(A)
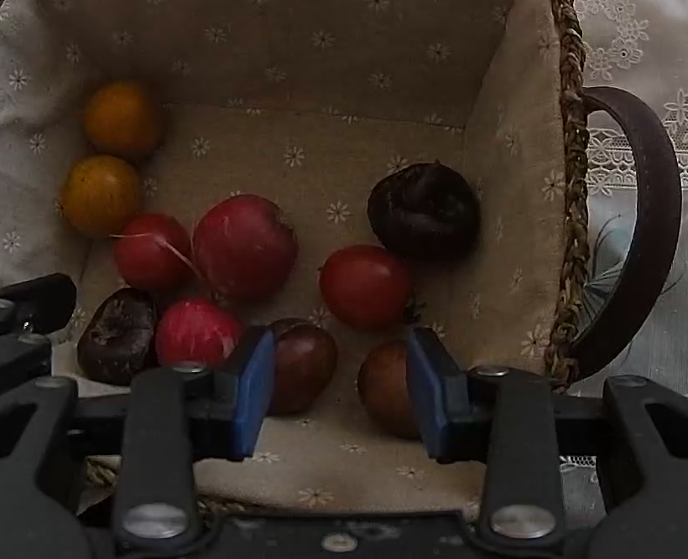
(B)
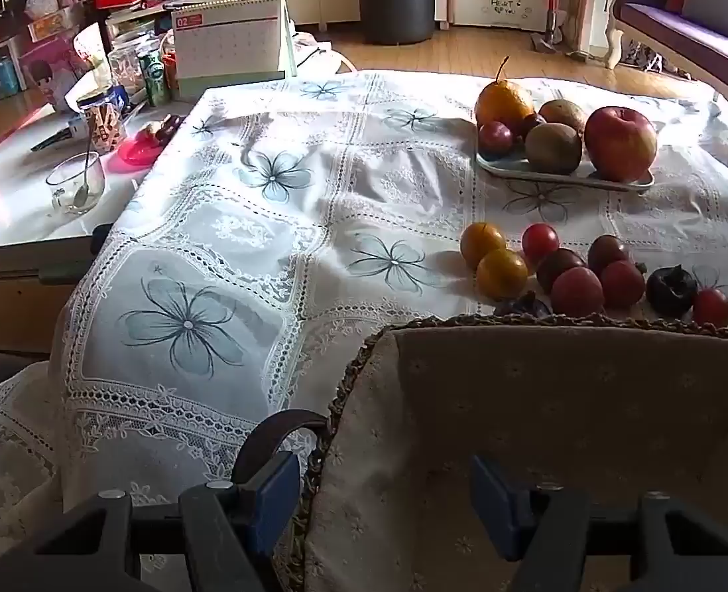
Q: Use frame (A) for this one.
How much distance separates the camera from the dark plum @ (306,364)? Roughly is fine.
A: 24 centimeters
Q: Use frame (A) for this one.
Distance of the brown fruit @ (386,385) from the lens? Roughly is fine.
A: 23 centimeters
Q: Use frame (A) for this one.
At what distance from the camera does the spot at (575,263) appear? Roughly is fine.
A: 17 centimeters
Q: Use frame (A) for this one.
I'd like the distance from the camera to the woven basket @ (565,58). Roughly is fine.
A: 17 centimeters
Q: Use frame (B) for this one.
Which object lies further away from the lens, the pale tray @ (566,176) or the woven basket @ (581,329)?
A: The pale tray
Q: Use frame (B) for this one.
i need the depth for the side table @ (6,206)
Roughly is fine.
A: 82 centimeters
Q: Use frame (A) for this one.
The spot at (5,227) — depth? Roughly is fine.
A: 25 centimeters
